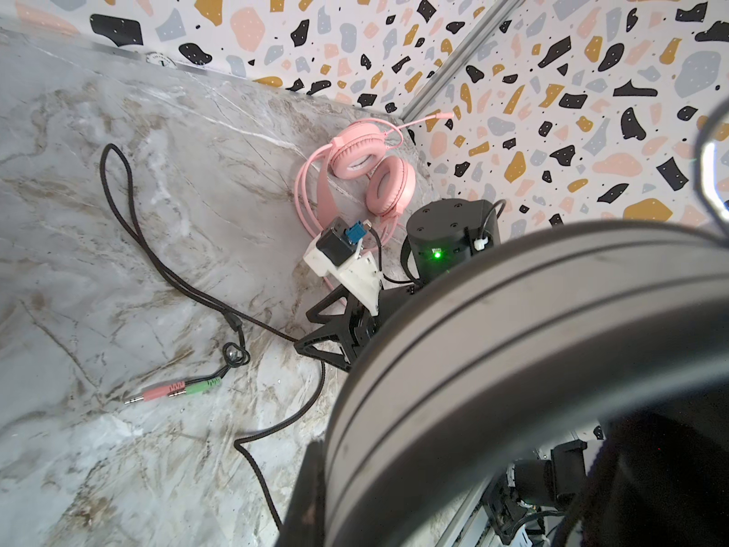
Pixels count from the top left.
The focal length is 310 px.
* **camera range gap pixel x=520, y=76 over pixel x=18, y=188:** 0.466 m.
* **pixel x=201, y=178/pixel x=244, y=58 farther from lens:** Pixel x=244, y=58.
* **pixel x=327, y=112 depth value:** 0.635 m.
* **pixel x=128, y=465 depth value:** 0.236 m.
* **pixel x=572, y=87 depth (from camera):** 0.678 m.
